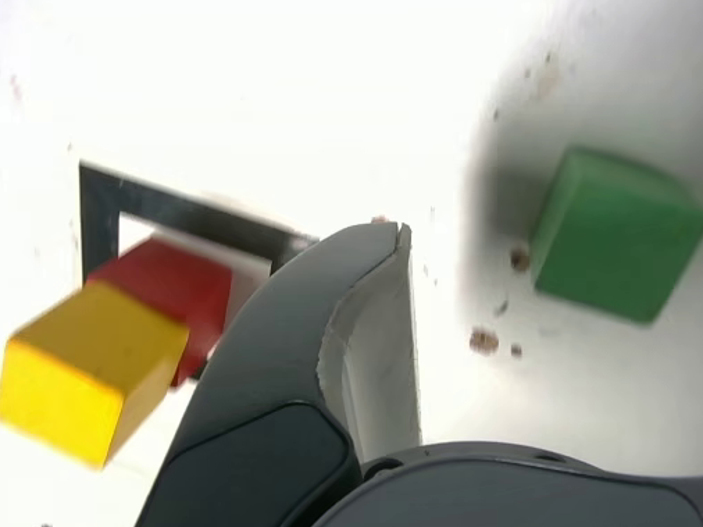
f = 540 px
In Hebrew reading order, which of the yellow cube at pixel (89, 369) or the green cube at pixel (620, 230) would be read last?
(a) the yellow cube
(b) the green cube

(a) the yellow cube

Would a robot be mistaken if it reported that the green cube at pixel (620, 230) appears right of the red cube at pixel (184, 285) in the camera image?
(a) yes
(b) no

(b) no

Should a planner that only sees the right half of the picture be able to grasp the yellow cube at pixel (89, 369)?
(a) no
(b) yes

(a) no

